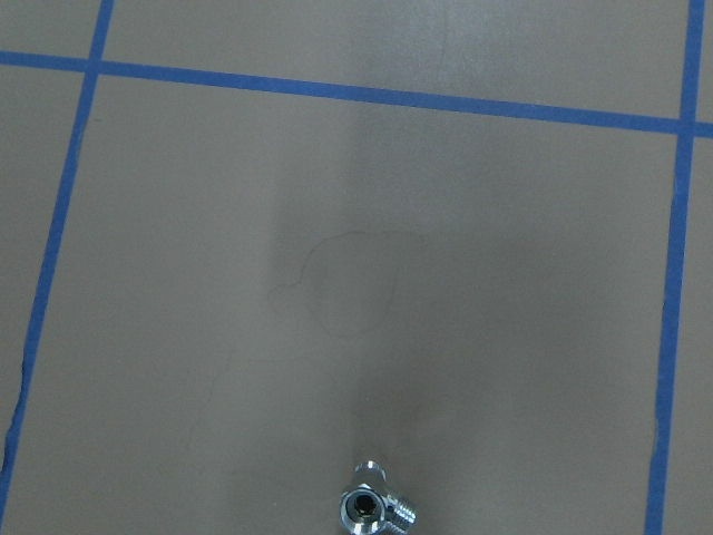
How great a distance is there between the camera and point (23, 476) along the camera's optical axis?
0.34 meters

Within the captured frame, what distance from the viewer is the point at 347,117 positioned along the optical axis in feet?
1.13

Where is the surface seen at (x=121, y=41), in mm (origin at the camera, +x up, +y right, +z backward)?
(159, -167, -364)

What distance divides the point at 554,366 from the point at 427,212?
12.4 cm

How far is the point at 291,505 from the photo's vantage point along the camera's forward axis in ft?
1.05

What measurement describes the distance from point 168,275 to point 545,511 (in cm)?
27.8

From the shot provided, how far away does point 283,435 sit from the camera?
0.33 meters

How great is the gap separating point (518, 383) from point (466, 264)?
80 millimetres

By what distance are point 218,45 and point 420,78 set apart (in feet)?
0.47

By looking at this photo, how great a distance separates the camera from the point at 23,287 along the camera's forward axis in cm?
34.9

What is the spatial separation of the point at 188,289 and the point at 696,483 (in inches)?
13.16

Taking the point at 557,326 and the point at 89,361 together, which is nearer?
the point at 557,326

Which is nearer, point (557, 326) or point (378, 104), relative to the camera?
point (557, 326)

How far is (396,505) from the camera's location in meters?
0.28

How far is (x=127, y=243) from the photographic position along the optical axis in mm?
347

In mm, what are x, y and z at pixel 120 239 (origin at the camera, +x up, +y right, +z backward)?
(18, -160, -348)

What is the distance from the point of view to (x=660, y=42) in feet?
1.09

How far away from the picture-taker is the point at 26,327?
0.35 metres

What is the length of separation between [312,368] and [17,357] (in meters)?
0.20

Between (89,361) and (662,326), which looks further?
(89,361)

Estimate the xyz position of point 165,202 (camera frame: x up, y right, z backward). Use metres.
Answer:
(0.043, -0.129, -0.348)
